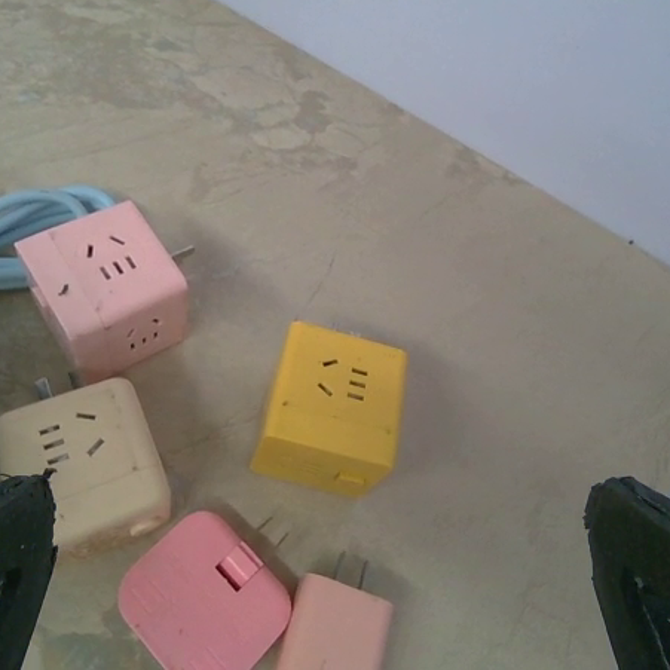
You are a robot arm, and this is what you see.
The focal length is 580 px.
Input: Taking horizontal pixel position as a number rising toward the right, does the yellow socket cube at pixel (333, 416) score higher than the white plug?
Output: yes
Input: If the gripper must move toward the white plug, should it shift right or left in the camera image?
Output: left
